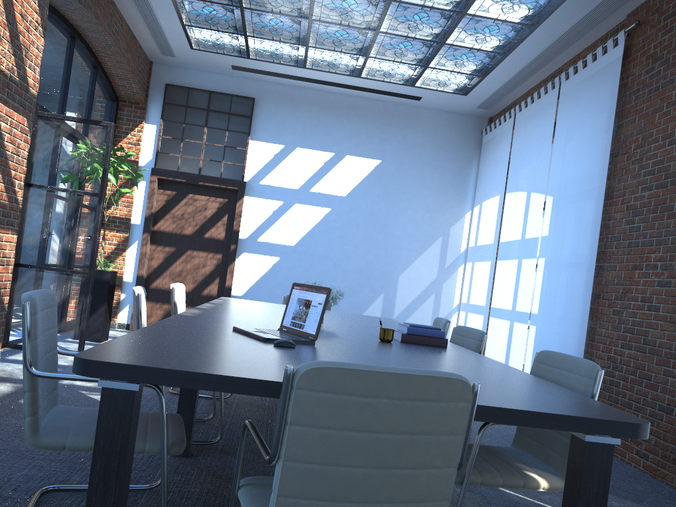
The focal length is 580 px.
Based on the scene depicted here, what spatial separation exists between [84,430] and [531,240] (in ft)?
18.5

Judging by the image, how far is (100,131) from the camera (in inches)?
241

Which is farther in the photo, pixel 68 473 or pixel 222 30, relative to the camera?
pixel 222 30

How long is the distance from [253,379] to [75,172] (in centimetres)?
523

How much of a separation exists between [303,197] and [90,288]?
12.4ft

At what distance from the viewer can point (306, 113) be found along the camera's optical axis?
895cm

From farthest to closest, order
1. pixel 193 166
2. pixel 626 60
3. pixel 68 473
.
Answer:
pixel 193 166 > pixel 626 60 > pixel 68 473

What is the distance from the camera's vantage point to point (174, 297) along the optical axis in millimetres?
4918

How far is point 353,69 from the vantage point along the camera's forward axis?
26.1 ft

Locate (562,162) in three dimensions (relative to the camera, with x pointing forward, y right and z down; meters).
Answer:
(6.31, 2.42, -1.24)

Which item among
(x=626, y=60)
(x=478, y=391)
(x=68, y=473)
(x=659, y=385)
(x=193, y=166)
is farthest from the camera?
(x=193, y=166)

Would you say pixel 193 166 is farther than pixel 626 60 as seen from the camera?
Yes

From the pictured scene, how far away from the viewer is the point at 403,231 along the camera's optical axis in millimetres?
9105

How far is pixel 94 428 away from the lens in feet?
7.80

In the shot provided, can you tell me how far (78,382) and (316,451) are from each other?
404 centimetres

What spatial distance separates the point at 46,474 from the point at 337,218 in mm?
6568

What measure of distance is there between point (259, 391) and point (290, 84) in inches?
310

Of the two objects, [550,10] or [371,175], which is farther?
[371,175]

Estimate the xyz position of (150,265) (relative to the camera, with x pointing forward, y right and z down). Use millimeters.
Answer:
(8784, -2820, -167)

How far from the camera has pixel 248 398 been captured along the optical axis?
5.17m

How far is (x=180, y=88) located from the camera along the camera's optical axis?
872cm

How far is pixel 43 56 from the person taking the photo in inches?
243

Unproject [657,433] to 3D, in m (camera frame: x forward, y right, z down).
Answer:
(4.33, 2.37, 1.16)
